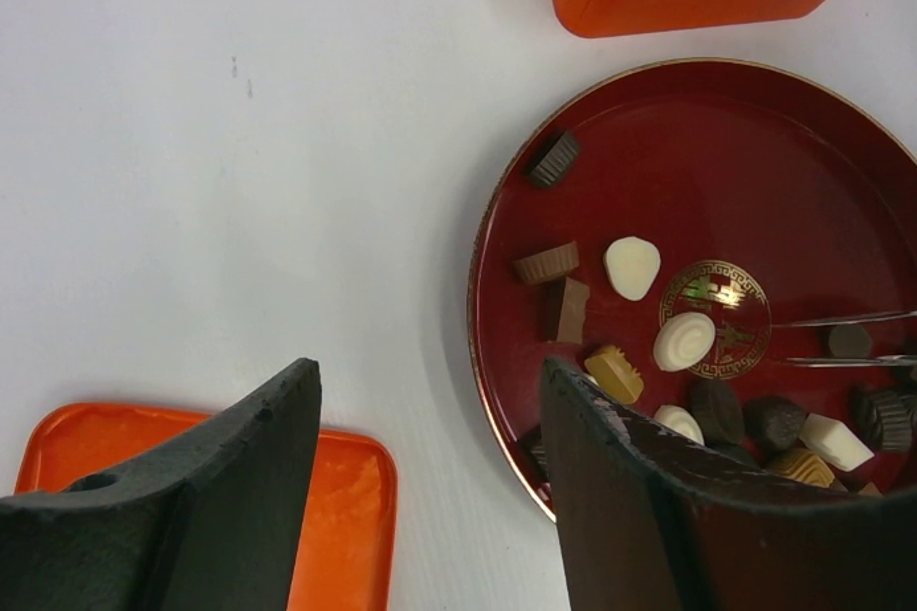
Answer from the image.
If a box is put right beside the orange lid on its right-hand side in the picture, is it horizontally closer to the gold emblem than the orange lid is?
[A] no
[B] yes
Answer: B
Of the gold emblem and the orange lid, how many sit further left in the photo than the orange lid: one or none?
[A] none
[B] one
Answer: A
